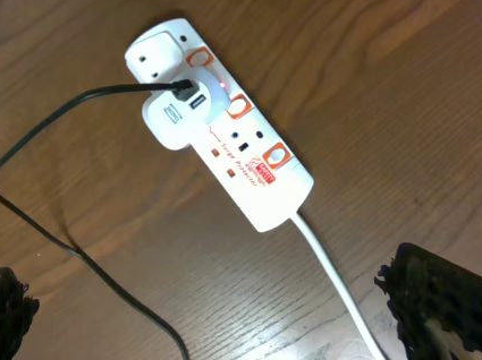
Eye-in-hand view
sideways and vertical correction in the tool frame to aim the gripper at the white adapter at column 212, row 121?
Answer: right by 1.6 cm, then down by 3.6 cm
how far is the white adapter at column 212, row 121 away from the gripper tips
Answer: 23.6 cm
